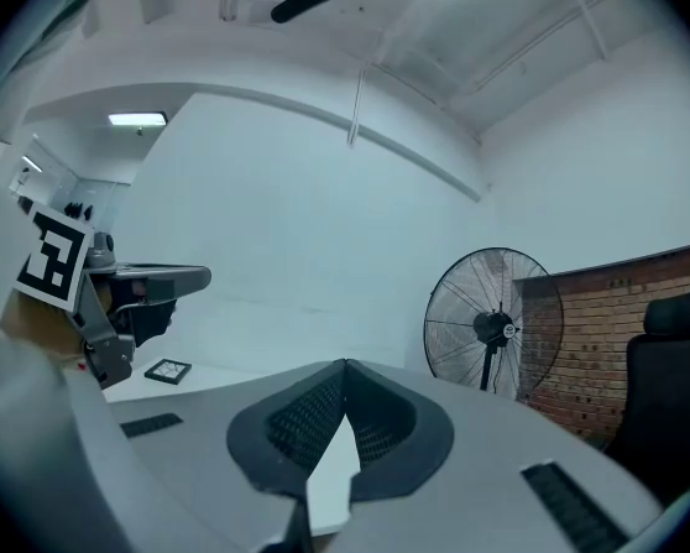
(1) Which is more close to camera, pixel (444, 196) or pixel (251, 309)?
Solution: pixel (251, 309)
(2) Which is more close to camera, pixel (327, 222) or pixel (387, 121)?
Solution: pixel (327, 222)
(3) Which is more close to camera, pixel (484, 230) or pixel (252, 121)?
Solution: pixel (252, 121)
